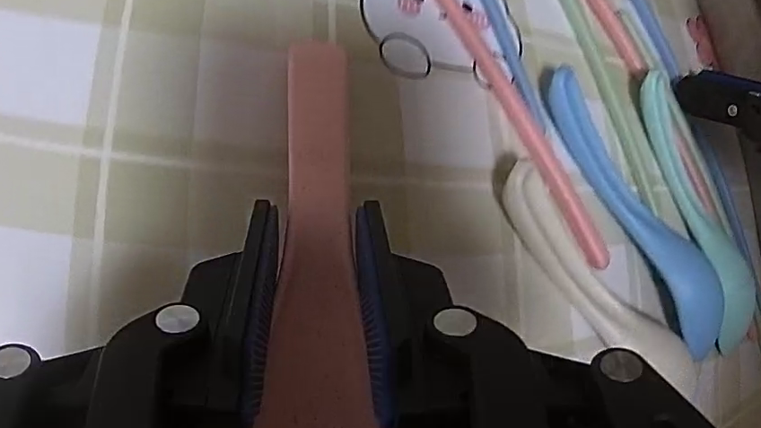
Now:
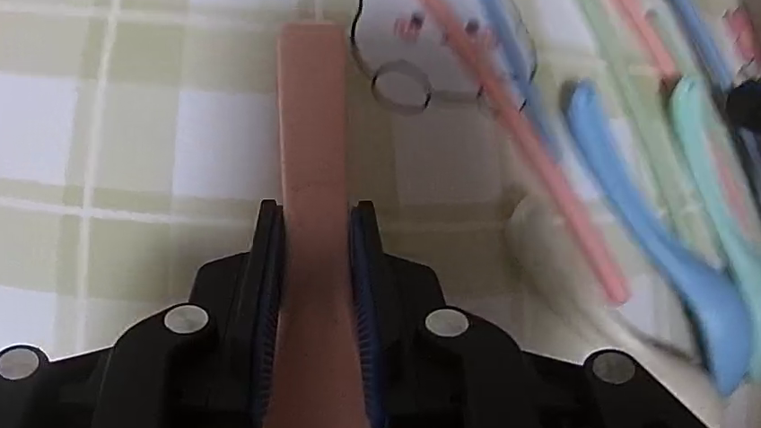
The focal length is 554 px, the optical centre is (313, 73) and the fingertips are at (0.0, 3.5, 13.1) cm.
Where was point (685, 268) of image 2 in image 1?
[657, 241]
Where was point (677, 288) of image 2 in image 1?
[651, 259]
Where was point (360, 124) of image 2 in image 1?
[366, 93]
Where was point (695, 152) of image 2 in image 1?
[662, 137]
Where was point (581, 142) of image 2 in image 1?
[560, 120]
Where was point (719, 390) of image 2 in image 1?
[691, 356]
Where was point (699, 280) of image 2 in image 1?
[670, 253]
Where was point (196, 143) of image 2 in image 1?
[215, 92]
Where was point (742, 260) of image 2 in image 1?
[708, 239]
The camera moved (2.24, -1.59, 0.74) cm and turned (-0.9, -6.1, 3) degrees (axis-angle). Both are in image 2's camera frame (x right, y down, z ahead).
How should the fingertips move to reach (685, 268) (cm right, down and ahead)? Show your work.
In image 1: (657, 241)
Lens distortion: too large to triangulate
Depth ≈ 15.9 cm
Right of the camera ≈ 13.5 cm
Down from the camera ≈ 7.1 cm
From the fingertips = (right, down, depth) - fingertips = (13.5, 7.1, 15.9) - (0.0, 3.5, 13.1) = (13.5, 3.6, 2.8) cm
Between the fingers? no
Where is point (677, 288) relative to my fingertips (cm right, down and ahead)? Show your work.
In image 1: (651, 259)
Lens distortion: too large to triangulate
Depth ≈ 16.0 cm
Right of the camera ≈ 13.4 cm
Down from the camera ≈ 7.9 cm
From the fingertips = (right, down, depth) - fingertips = (13.4, 7.9, 16.0) - (0.0, 3.5, 13.1) = (13.4, 4.4, 2.9) cm
Between the fingers? no
